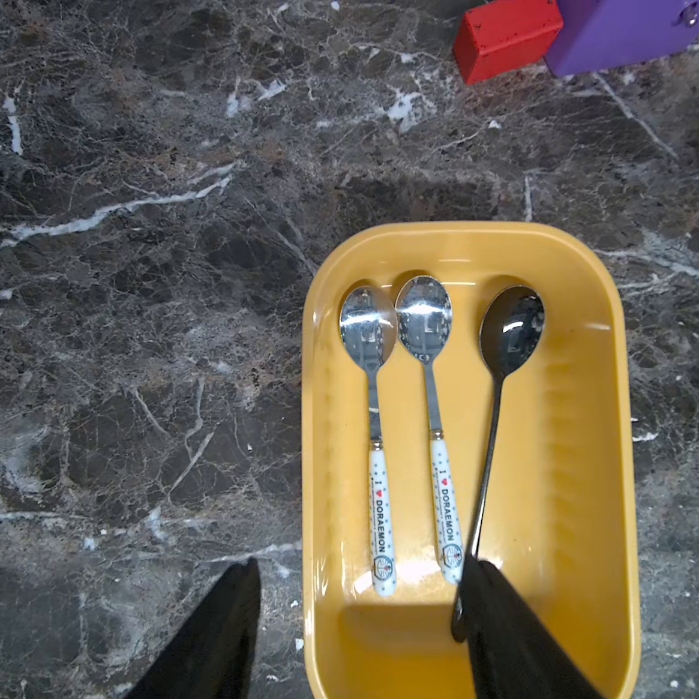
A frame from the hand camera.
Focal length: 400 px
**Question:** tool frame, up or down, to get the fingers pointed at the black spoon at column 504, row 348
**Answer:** down

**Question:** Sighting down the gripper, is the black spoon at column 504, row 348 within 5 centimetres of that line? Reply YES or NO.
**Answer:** NO

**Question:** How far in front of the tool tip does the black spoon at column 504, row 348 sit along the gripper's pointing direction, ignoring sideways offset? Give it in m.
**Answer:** about 0.162 metres

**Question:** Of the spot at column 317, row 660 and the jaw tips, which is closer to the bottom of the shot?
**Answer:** the spot at column 317, row 660

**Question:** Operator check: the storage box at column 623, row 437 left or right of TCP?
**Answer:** right

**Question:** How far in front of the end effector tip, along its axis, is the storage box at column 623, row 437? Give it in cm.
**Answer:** about 9.9 centimetres

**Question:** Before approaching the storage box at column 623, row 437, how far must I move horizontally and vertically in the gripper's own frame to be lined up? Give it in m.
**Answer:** right: 0.134 metres and down: 0.039 metres

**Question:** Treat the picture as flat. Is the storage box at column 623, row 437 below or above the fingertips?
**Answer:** above

